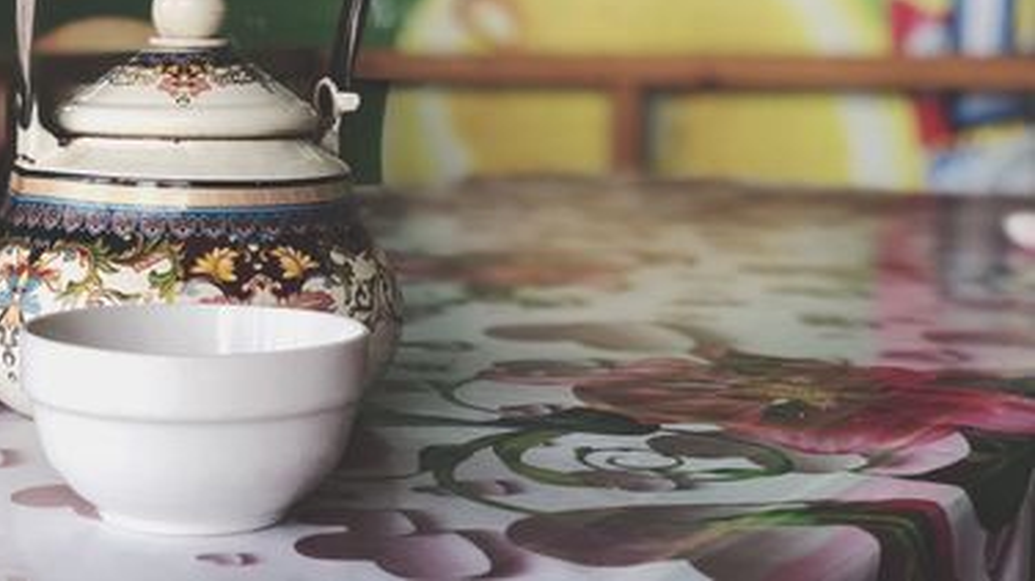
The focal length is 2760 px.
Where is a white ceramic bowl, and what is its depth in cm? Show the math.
Pixel: (194, 408)
Endpoints: (34, 408), (353, 408)
Span in pixels = 353 - 34 = 319 px
True span ≈ 10.8 cm
Depth = focal length × true span / span in pixels = 2760 × 10.8 / 319 = 93.4 cm
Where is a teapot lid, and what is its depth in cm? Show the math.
Pixel: (188, 81)
Endpoints: (67, 103), (312, 108)
Span in pixels = √((312 - 67)² + (108 - 103)²) = 245 px
True span ≈ 9.7 cm
Depth = focal length × true span / span in pixels = 2760 × 9.7 / 245 = 109.3 cm
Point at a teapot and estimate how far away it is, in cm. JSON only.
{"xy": [152, 172], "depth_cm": 106.7}
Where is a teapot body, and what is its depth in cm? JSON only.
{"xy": [177, 257], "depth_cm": 105.4}
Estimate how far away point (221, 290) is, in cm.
104.9
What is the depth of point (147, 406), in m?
0.926
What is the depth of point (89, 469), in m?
0.946
